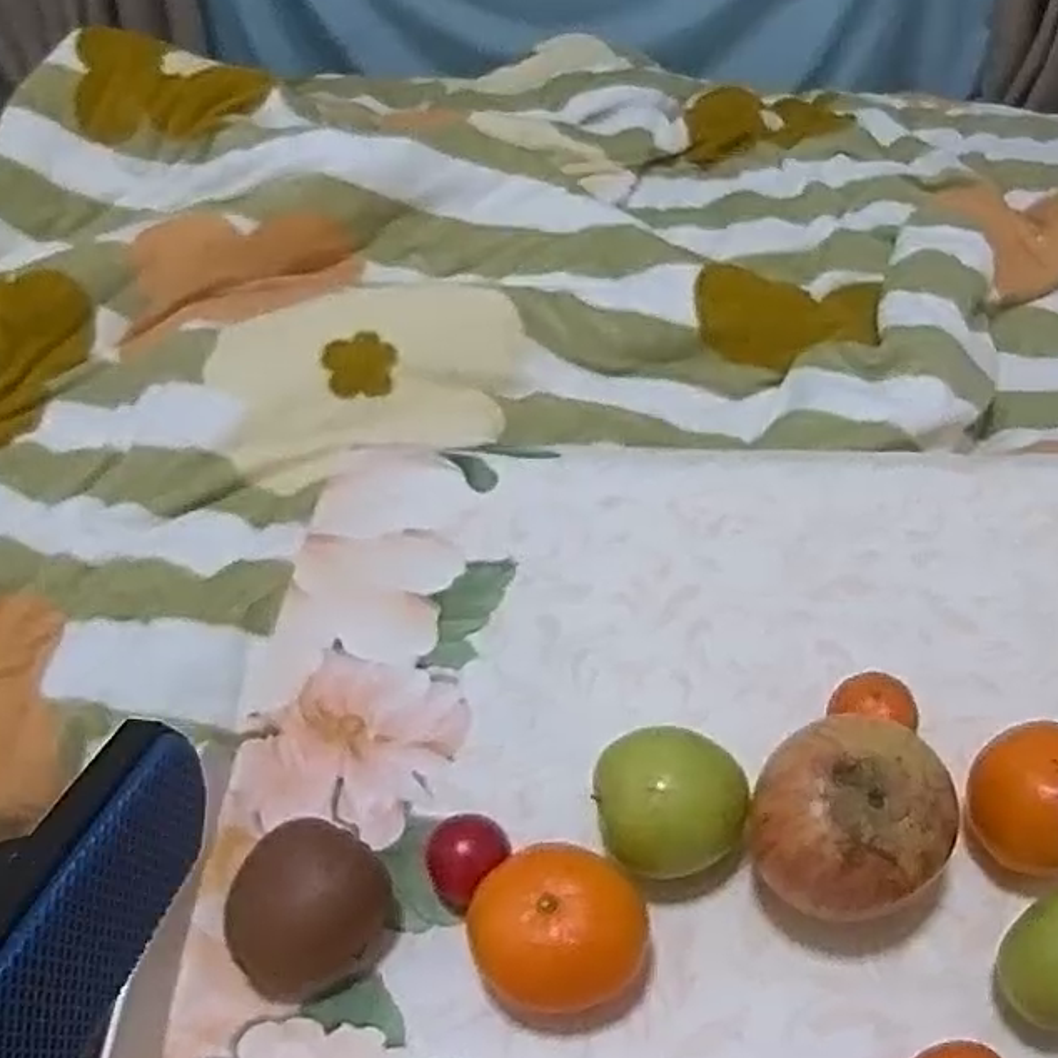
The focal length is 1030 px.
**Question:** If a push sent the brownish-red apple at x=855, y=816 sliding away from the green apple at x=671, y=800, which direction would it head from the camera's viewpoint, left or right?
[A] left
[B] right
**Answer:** B

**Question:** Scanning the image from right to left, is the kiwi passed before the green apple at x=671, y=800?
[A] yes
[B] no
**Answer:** B

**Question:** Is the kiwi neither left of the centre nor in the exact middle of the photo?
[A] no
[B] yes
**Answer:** A

